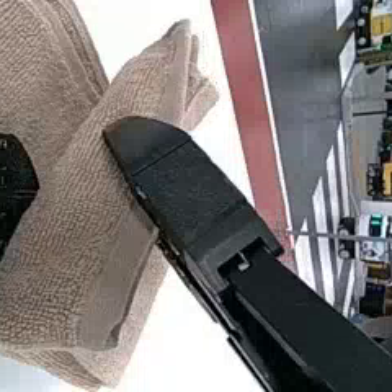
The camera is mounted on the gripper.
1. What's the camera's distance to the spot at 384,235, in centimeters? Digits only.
588.4
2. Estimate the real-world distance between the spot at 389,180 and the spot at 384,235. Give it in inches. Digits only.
128.5
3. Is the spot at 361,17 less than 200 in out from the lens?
Nope.
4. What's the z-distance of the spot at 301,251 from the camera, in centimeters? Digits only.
407.9
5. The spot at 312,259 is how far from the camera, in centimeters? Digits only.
455.4
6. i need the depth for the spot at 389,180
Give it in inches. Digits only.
339.5
